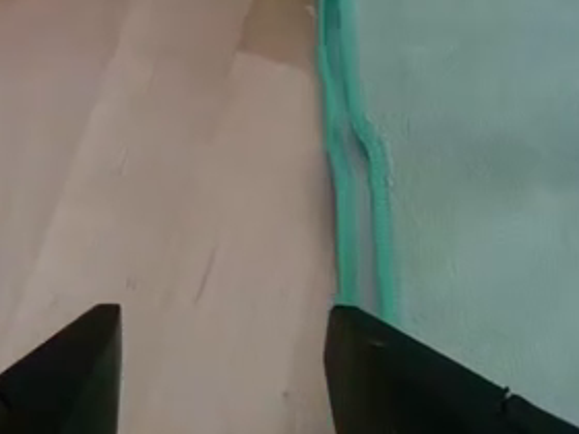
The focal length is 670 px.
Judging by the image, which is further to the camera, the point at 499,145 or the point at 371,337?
the point at 499,145

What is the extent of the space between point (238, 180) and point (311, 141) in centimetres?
3.4

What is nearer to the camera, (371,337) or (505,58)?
(371,337)

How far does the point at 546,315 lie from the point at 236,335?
113 mm

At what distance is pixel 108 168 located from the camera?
23.8cm

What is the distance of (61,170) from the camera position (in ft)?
0.763

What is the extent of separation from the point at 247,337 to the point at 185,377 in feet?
0.082

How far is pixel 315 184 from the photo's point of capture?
25.6 cm

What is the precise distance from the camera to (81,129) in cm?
24.1

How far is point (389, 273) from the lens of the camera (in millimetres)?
247

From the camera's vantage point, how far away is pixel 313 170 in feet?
0.848

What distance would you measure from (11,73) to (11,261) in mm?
76

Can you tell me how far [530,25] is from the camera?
31.1cm

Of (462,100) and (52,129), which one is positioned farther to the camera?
(462,100)

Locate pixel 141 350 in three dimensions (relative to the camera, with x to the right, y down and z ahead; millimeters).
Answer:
(-49, 44, 216)

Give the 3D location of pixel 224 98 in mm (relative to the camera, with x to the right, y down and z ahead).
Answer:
(-26, -46, 261)

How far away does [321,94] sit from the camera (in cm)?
27.2
